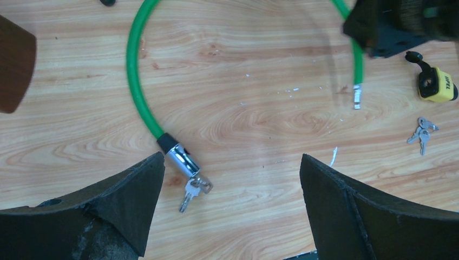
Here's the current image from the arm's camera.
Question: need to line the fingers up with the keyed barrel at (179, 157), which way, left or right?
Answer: Left

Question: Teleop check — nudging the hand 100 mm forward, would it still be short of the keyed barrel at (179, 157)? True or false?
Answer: False

